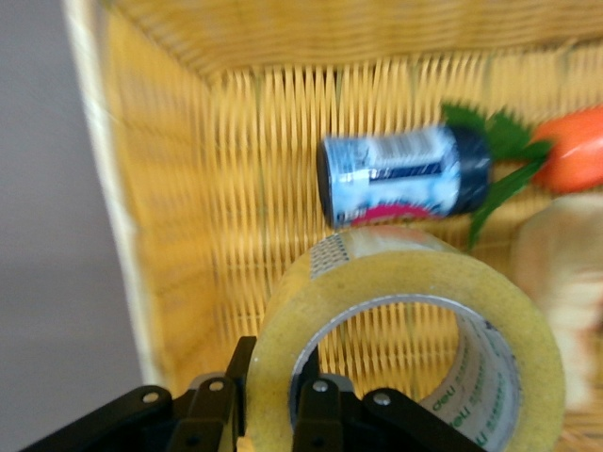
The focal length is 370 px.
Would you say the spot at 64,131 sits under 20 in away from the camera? Yep.
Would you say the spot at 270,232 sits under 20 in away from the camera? Yep.
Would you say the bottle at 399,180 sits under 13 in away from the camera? Yep.
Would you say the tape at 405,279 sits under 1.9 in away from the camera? Nope.
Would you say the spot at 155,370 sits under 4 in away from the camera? Nope.
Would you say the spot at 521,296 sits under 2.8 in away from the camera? Nope.
